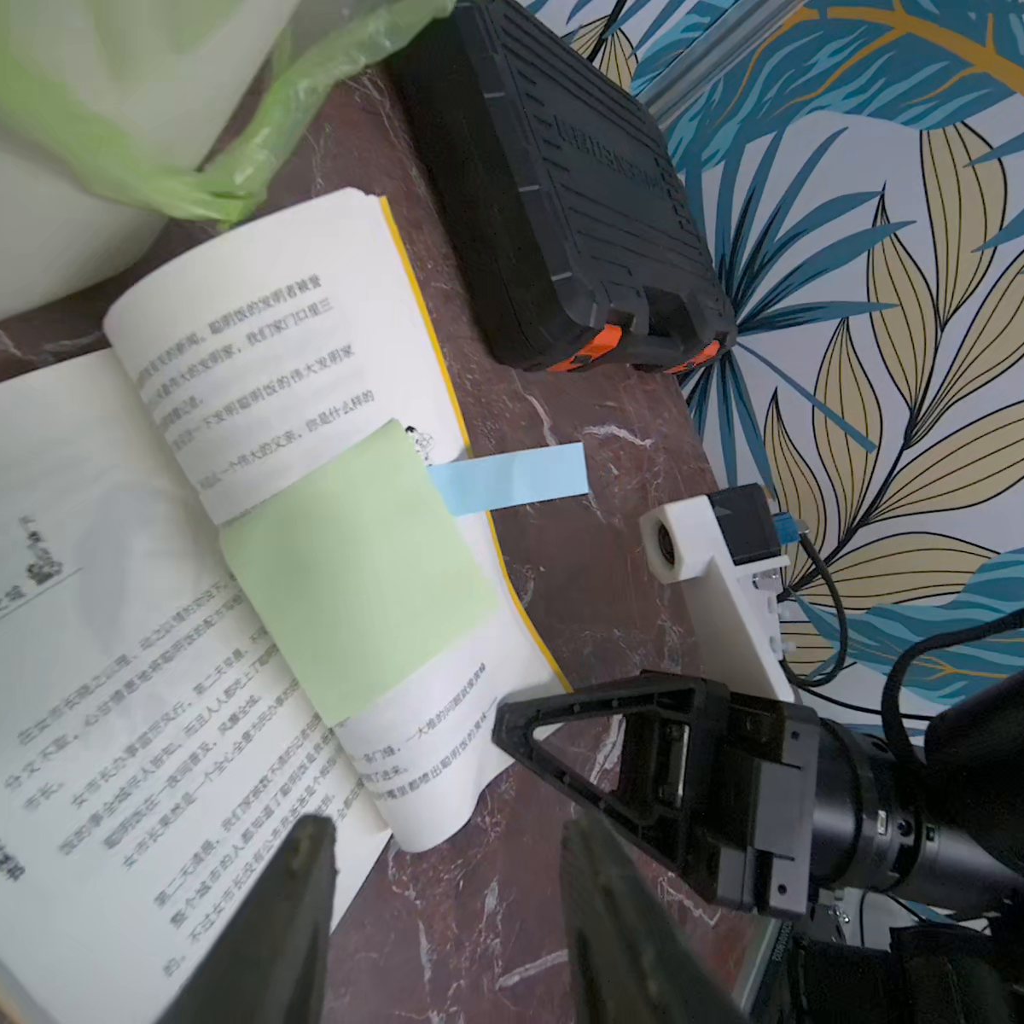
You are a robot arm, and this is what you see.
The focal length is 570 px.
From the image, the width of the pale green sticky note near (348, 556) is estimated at 7.5 cm.
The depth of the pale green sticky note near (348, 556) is 19.8 cm.
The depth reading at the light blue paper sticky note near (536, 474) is 21.2 cm.
